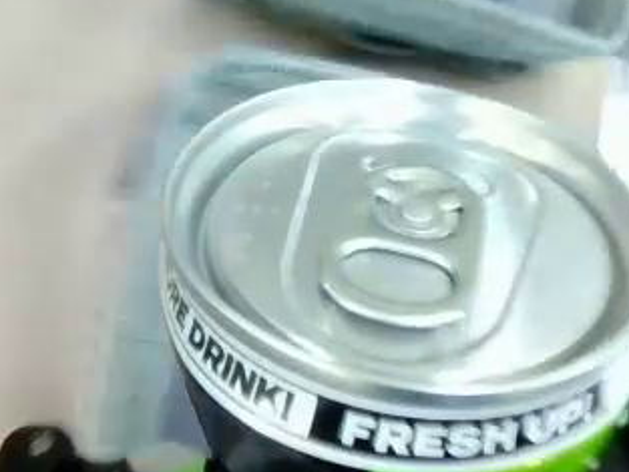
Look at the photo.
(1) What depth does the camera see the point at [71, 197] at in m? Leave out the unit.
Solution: 0.35
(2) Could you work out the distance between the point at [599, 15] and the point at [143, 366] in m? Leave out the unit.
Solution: 0.30
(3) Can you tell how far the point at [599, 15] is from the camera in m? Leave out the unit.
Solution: 0.37
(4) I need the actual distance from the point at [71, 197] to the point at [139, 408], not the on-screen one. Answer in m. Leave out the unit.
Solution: 0.11
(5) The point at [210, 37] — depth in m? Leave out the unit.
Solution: 0.37
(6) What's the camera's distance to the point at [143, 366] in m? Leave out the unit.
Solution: 0.35
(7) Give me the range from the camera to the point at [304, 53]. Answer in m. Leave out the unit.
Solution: 0.38
